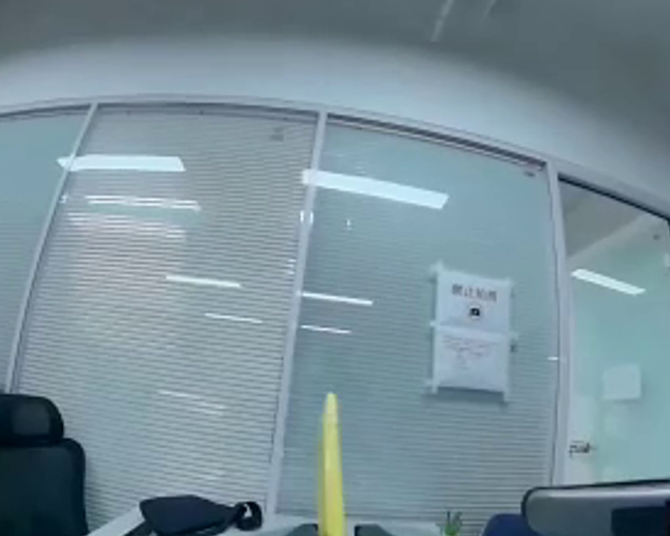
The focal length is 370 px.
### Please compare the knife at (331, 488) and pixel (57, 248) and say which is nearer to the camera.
The knife at (331, 488).

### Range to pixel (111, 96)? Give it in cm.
Roughly 153.2 cm.

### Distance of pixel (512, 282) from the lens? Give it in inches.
Roughly 55.6 in.

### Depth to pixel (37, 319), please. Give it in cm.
Roughly 116.1 cm.

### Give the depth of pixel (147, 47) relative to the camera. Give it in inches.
Roughly 66.0 in.

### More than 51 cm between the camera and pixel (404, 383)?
Yes.

